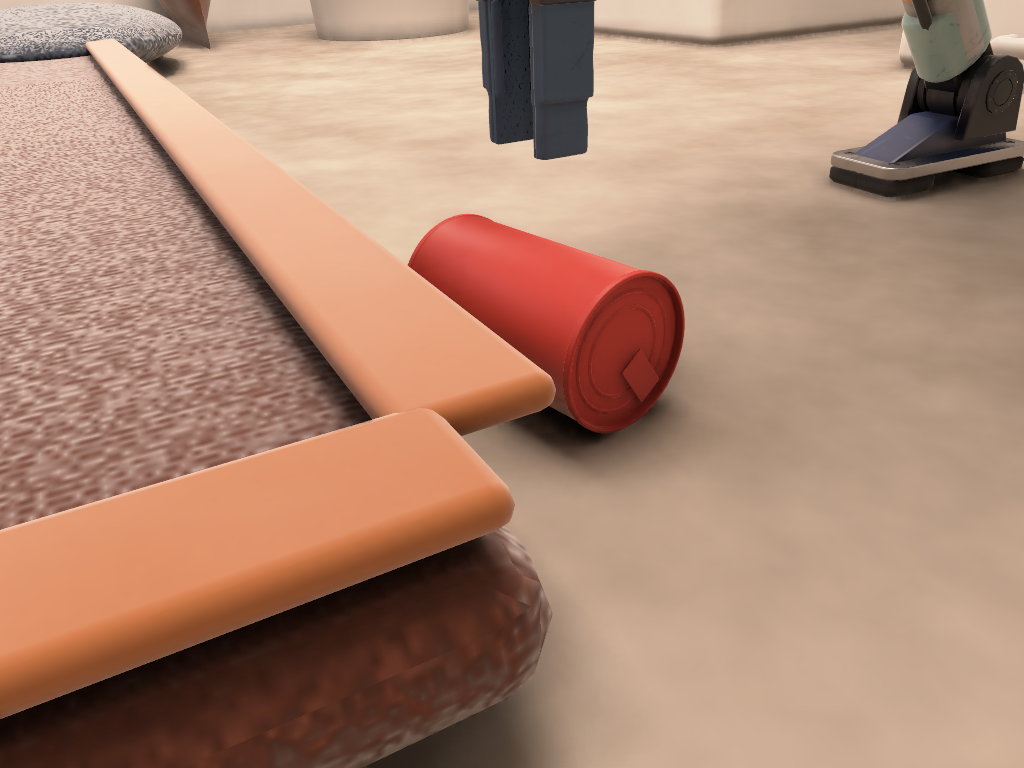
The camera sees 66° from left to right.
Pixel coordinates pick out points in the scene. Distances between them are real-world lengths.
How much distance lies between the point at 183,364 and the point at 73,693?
144mm

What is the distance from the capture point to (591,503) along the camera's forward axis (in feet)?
1.00

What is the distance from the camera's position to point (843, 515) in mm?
291

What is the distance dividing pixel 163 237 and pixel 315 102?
84.4 cm

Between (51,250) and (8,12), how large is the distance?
1.39 metres

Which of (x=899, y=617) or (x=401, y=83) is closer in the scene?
(x=899, y=617)

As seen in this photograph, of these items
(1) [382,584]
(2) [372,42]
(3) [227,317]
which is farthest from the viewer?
(2) [372,42]

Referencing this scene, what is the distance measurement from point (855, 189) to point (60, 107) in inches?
30.25

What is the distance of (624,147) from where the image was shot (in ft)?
2.71

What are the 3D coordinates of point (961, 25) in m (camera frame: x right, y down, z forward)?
(0.339, -0.270, 0.599)

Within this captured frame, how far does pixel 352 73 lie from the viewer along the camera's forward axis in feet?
4.73

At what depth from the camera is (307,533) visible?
163 mm

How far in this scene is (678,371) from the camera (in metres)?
0.39

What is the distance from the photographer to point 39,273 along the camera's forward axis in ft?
1.20

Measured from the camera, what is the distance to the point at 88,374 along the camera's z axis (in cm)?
27.3

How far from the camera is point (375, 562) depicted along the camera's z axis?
162 millimetres

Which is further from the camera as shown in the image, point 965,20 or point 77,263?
point 965,20

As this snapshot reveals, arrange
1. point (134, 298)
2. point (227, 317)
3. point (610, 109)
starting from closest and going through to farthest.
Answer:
point (227, 317) < point (134, 298) < point (610, 109)

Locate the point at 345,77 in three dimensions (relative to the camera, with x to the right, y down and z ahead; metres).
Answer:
(-0.293, -0.540, 1.399)

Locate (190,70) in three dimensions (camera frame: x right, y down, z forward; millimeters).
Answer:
(-645, -628, 1592)

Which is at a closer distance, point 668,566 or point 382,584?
point 382,584

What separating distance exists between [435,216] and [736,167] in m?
0.29

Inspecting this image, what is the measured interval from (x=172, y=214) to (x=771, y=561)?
36.3cm
